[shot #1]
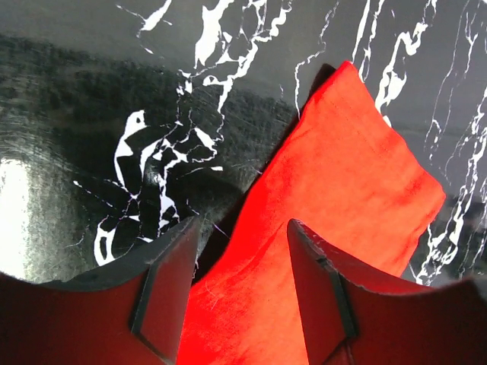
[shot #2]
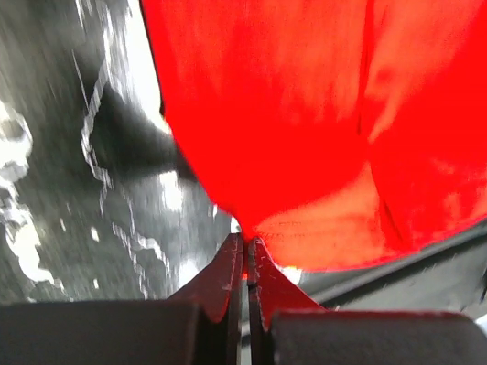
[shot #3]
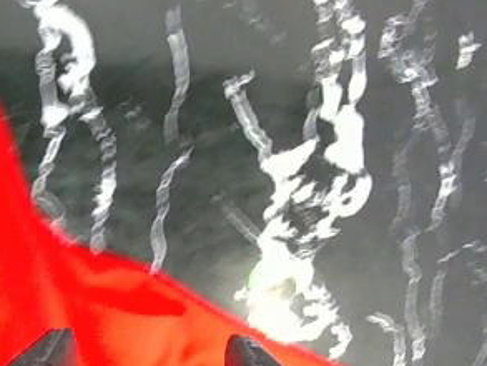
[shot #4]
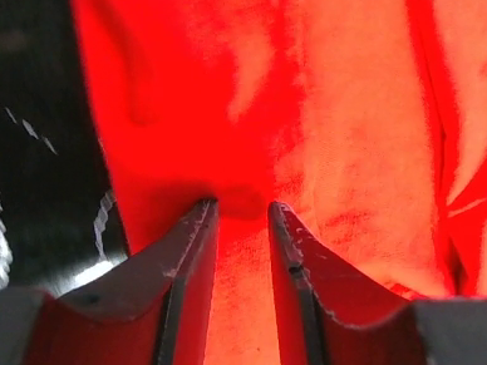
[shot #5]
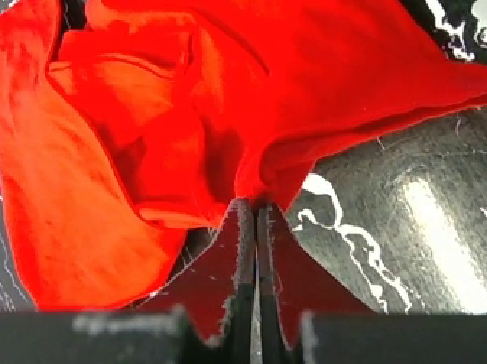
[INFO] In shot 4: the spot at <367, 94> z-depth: 16.5 cm.
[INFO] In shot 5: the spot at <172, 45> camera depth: 35.2 cm.
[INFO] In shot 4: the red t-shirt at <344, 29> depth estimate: 15.3 cm.
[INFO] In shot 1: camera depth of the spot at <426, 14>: 19.0 cm.
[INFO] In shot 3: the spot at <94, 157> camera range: 26.7 cm.
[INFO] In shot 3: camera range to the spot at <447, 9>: 34.9 cm.
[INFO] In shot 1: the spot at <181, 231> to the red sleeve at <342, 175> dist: 11.6 cm.
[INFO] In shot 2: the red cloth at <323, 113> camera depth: 20.4 cm.
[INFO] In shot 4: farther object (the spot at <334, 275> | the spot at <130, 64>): The spot at <130, 64>.
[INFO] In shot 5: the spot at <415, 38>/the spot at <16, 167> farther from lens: The spot at <16, 167>.
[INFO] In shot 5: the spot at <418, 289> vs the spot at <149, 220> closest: The spot at <418, 289>.
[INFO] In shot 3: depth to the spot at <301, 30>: 31.1 cm.
